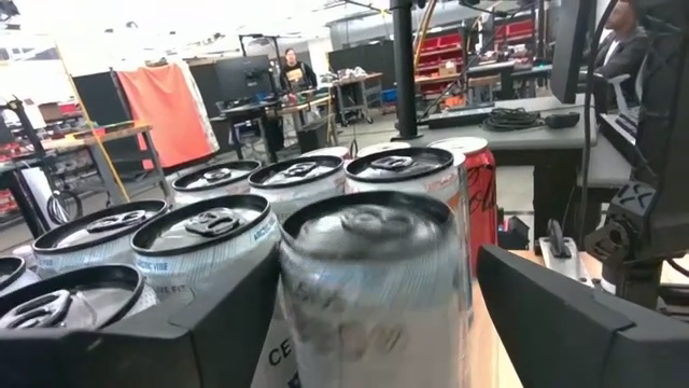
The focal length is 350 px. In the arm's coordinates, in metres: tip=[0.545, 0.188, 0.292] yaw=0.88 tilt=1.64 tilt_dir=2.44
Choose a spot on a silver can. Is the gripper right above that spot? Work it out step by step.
Silver can: pixel (371, 291)
Where the gripper would land: (379, 258)
Error right in the image ≈ -0.003 m
Error up in the image ≈ -0.025 m
Image right, in the arm's axes = (cos(yaw), sin(yaw)) = (cos(0.88), sin(0.88)) = (0.637, 0.771)
Image up, in the arm's axes = (-sin(yaw), cos(yaw)) = (-0.771, 0.637)
Move = error right × image right + error up × image up = -0.003 × (0.637, 0.771) + (-0.025) × (-0.771, 0.637) = (0.017, -0.018) m
New position = tip + move = (0.545, 0.188) + (0.017, -0.018) = (0.562, 0.170) m
Distance to move = √(0.017² + (-0.018)²) = 0.025 m
Lined up (within 0.02 m)? 0.025 ≥ 0.02, so no
